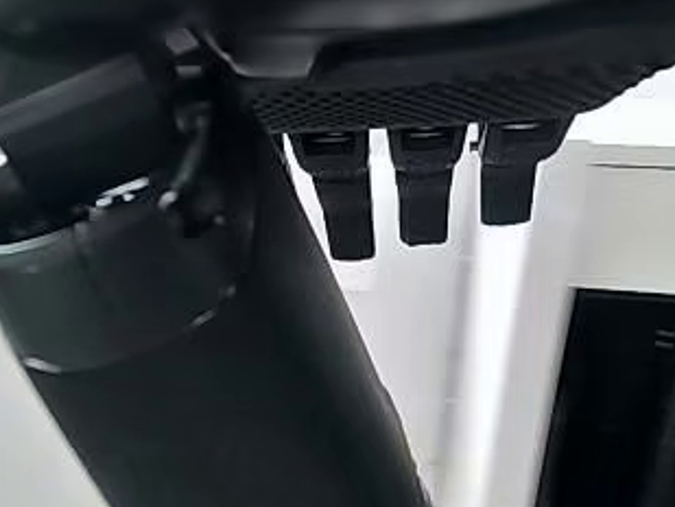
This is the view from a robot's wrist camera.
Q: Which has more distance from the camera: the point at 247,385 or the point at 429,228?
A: the point at 429,228
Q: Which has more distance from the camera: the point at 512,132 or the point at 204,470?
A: the point at 512,132
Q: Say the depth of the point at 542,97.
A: 7.5 centimetres
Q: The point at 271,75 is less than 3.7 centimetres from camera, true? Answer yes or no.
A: no
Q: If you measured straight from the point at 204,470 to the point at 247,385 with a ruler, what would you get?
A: 1.1 centimetres
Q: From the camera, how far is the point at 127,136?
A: 5.7 centimetres
